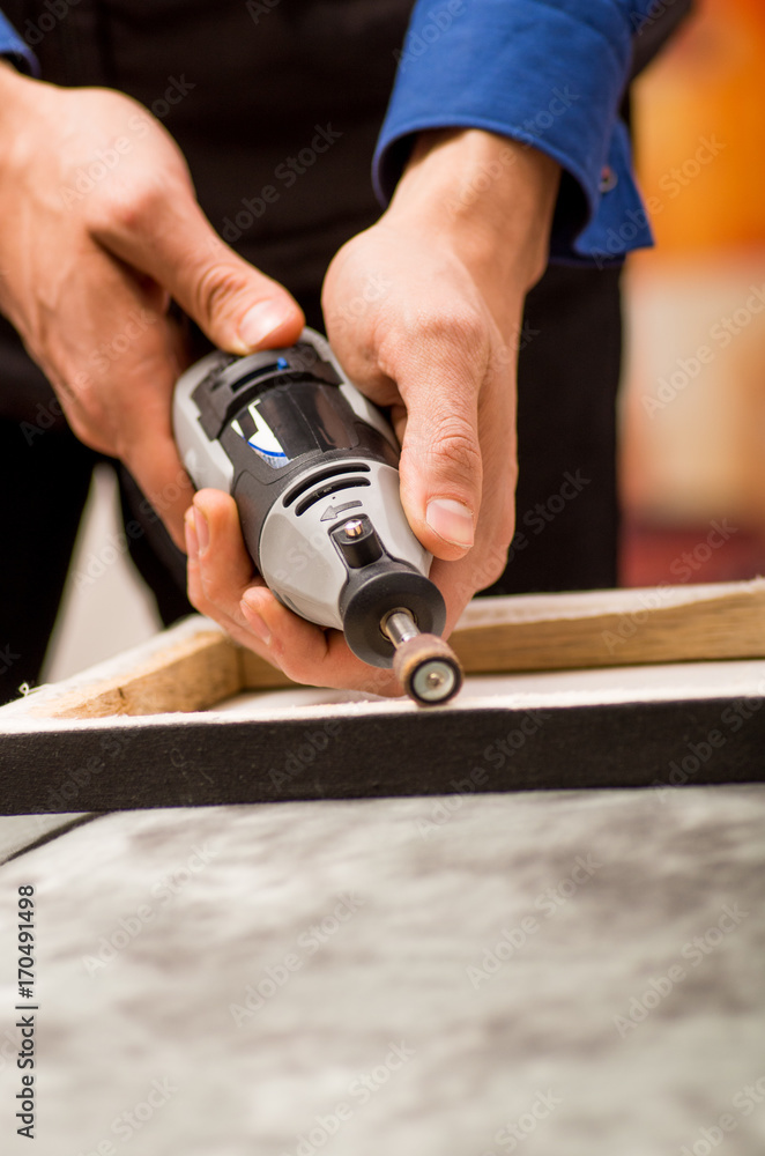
What's the camera depth reading for the rotary tool located at (x=319, y=502)?
It's 0.506 m away.
What's the camera depth reading for the metal shaft of tool located at (x=422, y=660)?
It's 0.422 m away.
Is the width of the rotary tool located at (x=319, y=502) above 0.1 m?
No.
